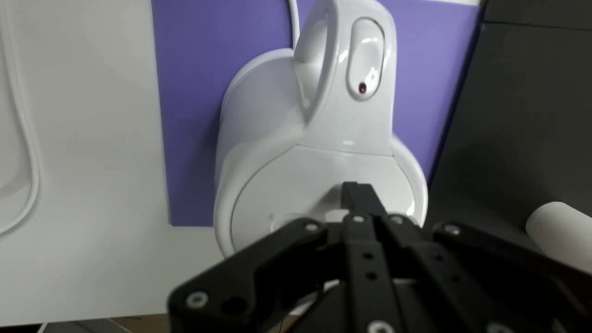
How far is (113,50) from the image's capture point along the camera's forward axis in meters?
0.294

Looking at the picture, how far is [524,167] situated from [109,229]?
0.488 metres

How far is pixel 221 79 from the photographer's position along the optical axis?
0.316 meters

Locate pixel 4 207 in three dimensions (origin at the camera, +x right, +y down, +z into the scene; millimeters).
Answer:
(-305, 41, 353)

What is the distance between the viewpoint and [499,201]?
1.405ft

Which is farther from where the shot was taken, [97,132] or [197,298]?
[97,132]

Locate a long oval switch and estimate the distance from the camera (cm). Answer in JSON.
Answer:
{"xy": [367, 51], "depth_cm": 15.6}

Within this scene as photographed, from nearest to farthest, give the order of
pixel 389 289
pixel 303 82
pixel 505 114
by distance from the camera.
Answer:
pixel 389 289, pixel 303 82, pixel 505 114

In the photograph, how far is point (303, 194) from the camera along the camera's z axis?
0.176 meters

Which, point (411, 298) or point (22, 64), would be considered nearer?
point (411, 298)

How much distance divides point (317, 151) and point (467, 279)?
0.093 m

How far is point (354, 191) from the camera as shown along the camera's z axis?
0.509ft

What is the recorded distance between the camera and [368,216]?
0.428 ft

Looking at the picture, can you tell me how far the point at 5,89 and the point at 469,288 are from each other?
38.1cm

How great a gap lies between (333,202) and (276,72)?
116 millimetres

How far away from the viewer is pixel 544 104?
36.8 centimetres

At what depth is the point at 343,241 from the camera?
113 mm

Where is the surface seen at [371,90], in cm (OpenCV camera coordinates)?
(3.4, -3.6, 15.9)
